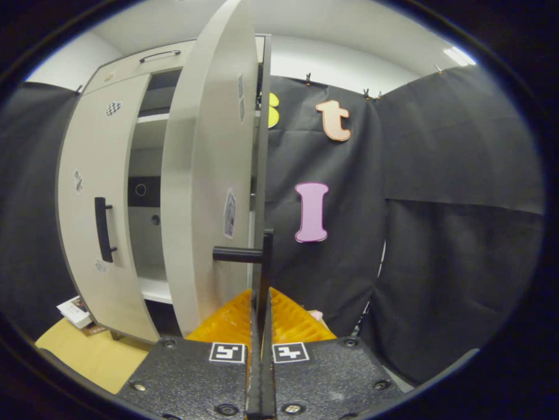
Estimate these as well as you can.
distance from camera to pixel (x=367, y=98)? It's about 59.4 cm away.
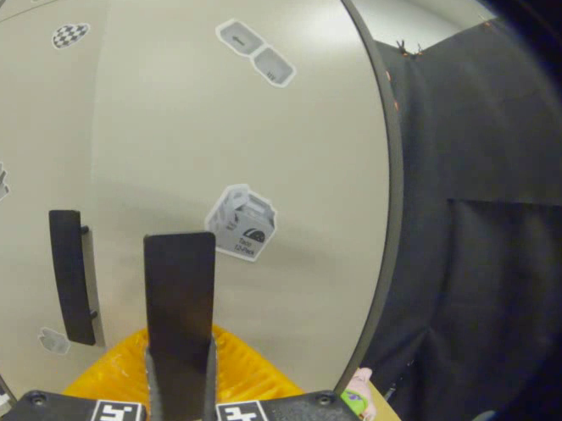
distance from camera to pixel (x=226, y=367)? It's about 9.0 cm away.
